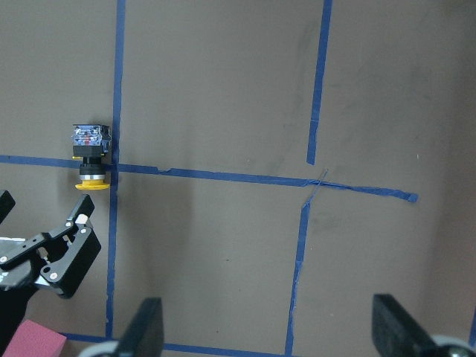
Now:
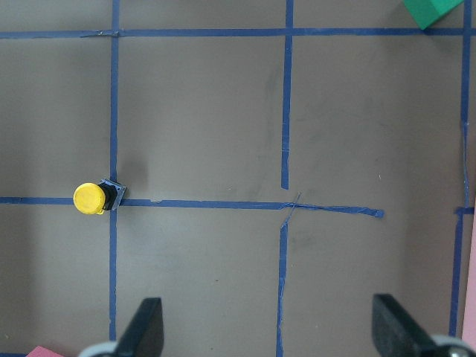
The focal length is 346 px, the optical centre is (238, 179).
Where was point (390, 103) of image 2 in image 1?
[440, 72]
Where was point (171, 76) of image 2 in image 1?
[187, 24]
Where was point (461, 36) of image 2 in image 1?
out of view
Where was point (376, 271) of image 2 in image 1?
[403, 259]
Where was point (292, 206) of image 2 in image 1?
[317, 184]
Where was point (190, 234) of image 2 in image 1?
[200, 208]
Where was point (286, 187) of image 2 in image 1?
[312, 162]
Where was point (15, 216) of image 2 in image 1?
[1, 176]
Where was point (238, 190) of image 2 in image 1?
[257, 162]
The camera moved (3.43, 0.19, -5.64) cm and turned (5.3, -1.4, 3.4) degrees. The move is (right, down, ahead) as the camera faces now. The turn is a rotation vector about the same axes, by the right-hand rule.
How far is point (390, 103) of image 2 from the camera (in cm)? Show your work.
Same point in image 1: (440, 72)
Lens distortion: small
Without the rotation = (440, 72) rotated by (-5.3, 1.4, -3.4) degrees = (440, 93)
Shift in x = 440 − 390 = 50 px
Pixels from centre = 440 − 238 = 202 px
Depth = (focal length × move right − pixels from centre × move ahead) ÷ shift = (346 × 3.43 − 202 × (-5.64)) ÷ 50 = (1186.78 − (-1139.28)) ÷ 50 = 2326.06 ÷ 50 = 46.5 cm
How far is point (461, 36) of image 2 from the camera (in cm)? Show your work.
Same point in image 1: out of view, so can't triangulate
Depth ≈ 45.1 cm
